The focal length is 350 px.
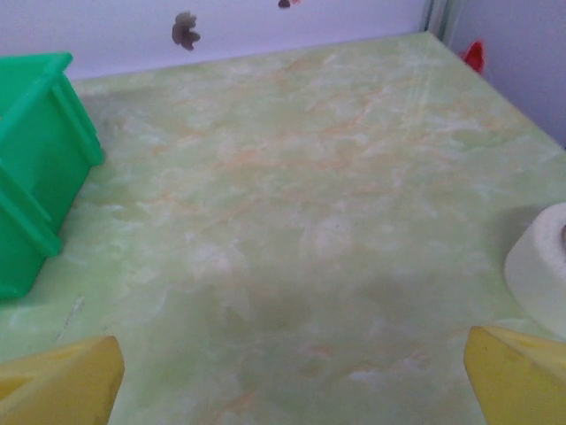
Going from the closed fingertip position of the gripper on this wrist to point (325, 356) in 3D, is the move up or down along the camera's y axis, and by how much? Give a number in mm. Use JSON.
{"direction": "down", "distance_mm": 36}

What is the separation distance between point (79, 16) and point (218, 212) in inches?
12.24

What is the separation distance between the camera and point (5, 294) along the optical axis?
0.194m

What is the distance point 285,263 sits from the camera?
213mm

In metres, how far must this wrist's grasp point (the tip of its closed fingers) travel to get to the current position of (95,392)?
0.049

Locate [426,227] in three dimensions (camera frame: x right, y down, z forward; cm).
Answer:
(9.2, 0.9, 22.5)

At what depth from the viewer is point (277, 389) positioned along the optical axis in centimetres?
16.6

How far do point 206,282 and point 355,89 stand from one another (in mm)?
241

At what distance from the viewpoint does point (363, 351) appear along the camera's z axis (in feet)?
0.575

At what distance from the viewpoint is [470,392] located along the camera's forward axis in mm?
160

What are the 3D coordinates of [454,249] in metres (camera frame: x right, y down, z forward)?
(0.105, 0.022, 0.212)

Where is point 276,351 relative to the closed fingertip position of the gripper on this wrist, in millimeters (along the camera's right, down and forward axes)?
(-6, 35, 85)

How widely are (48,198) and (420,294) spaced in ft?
0.790

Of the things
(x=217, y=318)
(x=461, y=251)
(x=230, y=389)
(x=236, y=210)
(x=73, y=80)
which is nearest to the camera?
(x=230, y=389)

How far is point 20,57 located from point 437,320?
32.6 cm

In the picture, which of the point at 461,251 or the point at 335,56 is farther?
the point at 335,56

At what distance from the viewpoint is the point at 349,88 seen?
0.343 m

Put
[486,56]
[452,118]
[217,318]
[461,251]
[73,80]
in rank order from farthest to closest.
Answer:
1. [73,80]
2. [486,56]
3. [452,118]
4. [461,251]
5. [217,318]

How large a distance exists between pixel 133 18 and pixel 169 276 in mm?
328

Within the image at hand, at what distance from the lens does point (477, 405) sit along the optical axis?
0.513ft

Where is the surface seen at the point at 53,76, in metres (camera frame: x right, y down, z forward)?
(-0.154, -0.091, 0.226)

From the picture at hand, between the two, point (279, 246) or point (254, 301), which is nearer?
point (254, 301)

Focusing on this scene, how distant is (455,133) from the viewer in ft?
0.942

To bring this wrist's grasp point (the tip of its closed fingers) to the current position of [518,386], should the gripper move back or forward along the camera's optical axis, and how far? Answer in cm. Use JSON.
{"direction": "back", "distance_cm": 2.0}

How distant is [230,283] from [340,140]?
0.154m

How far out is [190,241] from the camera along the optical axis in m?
0.227
